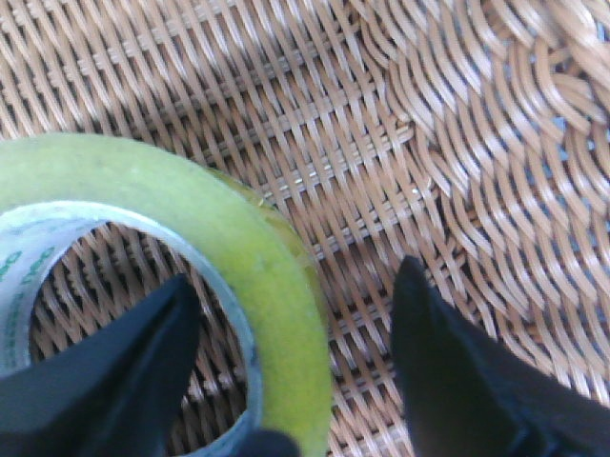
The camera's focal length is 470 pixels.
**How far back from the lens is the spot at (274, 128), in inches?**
6.1

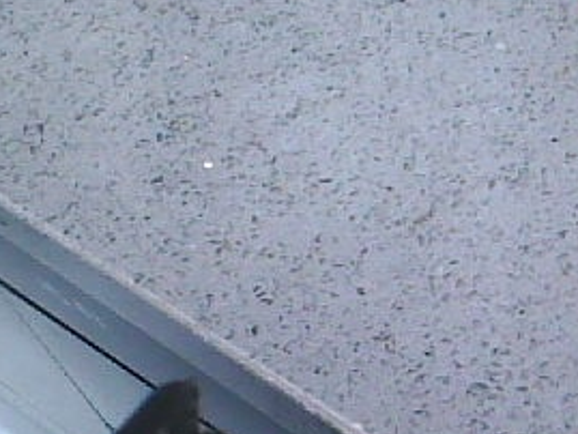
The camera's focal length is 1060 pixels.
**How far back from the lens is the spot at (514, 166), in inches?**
13.8

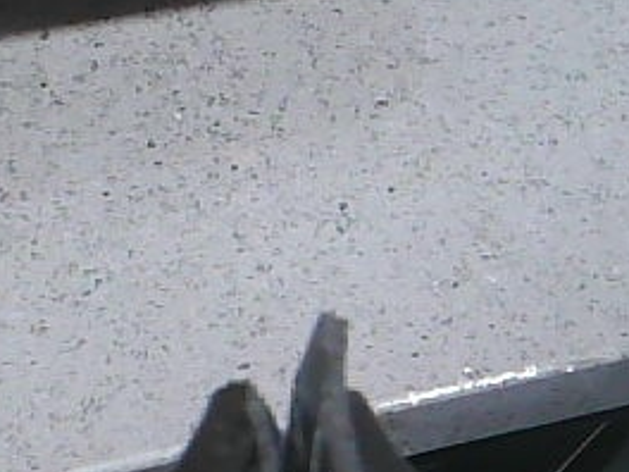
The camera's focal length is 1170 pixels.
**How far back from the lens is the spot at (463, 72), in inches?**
14.7

